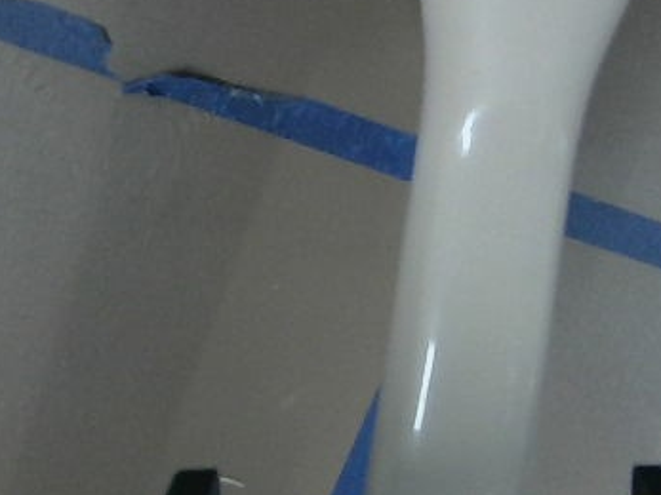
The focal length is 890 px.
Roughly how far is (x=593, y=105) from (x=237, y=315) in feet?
0.29

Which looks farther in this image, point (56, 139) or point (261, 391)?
point (261, 391)

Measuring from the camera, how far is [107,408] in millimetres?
208

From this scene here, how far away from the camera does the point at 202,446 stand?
0.21 metres

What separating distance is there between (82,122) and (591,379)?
12.7 centimetres

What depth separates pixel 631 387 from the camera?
8.16 inches

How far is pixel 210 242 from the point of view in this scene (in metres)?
0.19

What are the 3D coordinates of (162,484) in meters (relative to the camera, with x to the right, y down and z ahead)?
(-0.040, 0.056, 0.217)

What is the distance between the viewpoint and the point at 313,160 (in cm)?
18.6

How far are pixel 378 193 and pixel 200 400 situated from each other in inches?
2.54

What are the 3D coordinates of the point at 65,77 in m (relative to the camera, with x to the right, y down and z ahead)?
(-0.053, -0.034, 0.179)

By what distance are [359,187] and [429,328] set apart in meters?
0.06

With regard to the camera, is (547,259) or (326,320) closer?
(547,259)

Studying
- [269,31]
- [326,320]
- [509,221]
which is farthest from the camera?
[326,320]

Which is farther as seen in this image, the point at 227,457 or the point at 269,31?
the point at 227,457

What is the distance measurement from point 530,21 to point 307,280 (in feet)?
0.30

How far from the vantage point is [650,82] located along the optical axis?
0.587 ft

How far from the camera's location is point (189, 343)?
202 millimetres

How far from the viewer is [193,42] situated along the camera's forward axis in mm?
176

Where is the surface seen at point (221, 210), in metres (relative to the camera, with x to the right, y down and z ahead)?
(-0.023, -0.008, 0.190)

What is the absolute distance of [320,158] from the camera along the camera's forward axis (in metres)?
0.19

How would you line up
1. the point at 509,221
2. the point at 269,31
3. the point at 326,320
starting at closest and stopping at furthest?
the point at 509,221 → the point at 269,31 → the point at 326,320

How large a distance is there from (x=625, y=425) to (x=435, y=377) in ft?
0.32
